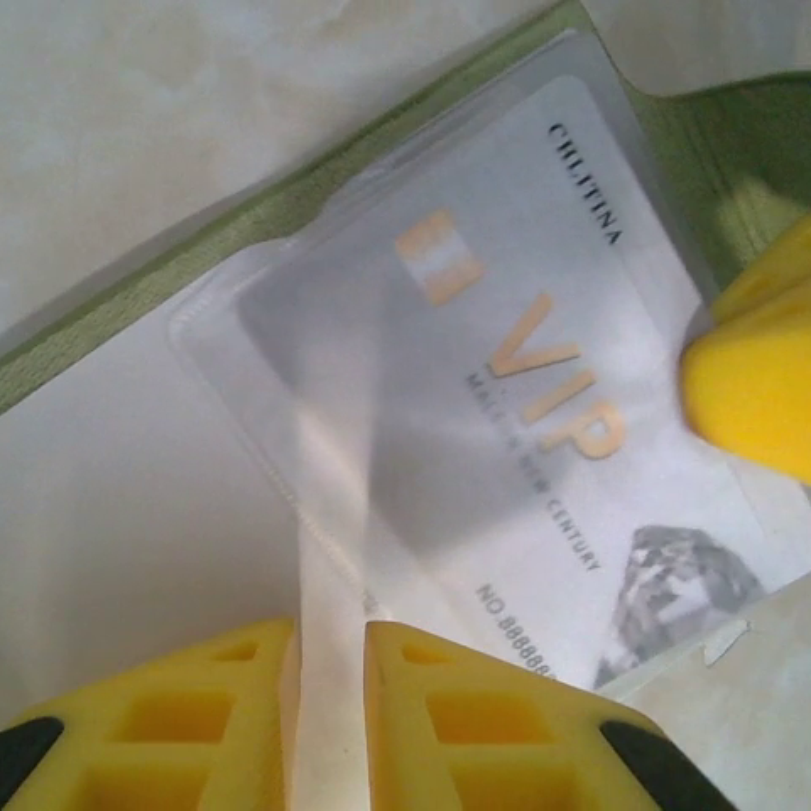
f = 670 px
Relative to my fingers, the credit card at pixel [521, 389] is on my right.
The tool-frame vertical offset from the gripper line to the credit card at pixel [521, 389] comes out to three centimetres up.
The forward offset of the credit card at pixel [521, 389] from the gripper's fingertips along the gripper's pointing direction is two centimetres.
